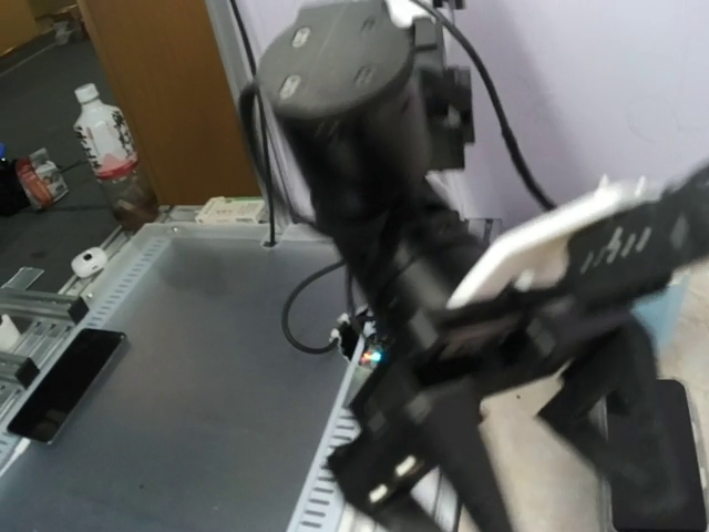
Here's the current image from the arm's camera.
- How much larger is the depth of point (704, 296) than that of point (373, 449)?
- 0.364 metres
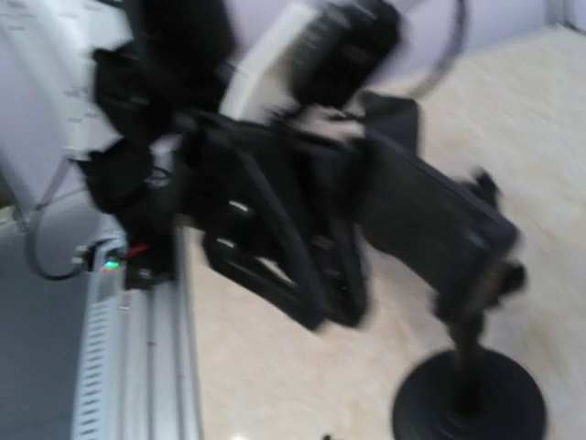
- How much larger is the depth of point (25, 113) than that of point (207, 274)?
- 0.158 metres
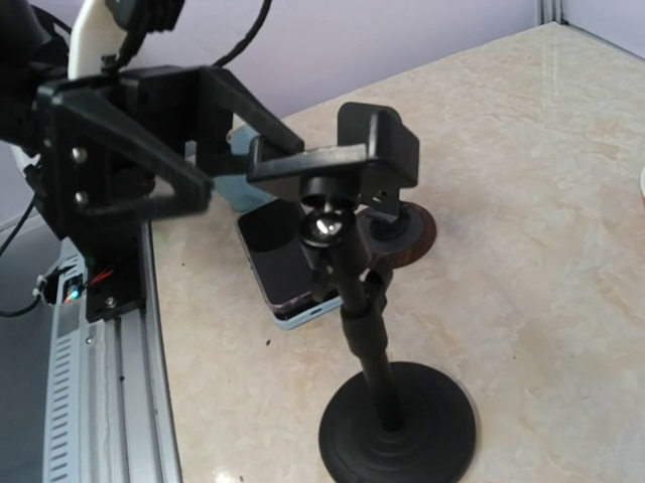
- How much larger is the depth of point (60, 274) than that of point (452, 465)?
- 0.293 metres
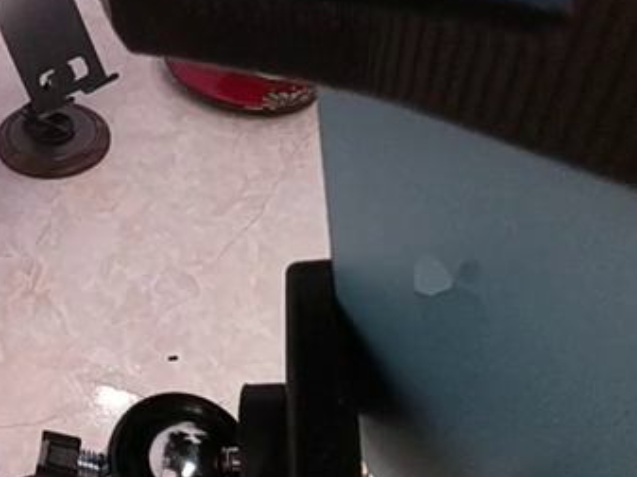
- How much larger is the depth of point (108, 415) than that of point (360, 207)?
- 0.258 metres
